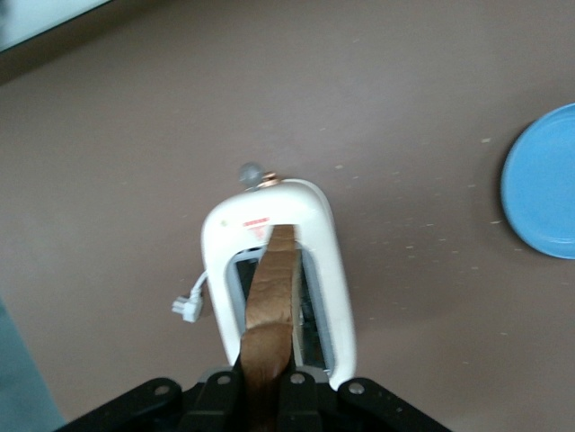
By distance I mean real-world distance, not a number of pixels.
### How far does the point at (47, 165) sit from the point at (226, 96)?
Approximately 27.7cm.

### Say how far the point at (428, 317) is from the point at (140, 89).
Approximately 51.0cm.

### At what distance from the camera does the point at (140, 89) appear?
47.3cm, roughly.

### Please tell me the depth of the point at (34, 360) as seen from the camera.
Around 53.4cm.

### If I'm looking through this camera, how far away is the point at (210, 21)?
It's roughly 45.6cm from the lens.

### How far would I have to move to get from the point at (34, 360) to the point at (252, 80) in a straight line?
I get 53.5cm.

### Guess how far the point at (226, 96) is from the lens.
The depth is 46.8cm.

### Give me the range from the camera to the point at (428, 317).
Its depth is about 49.2cm.

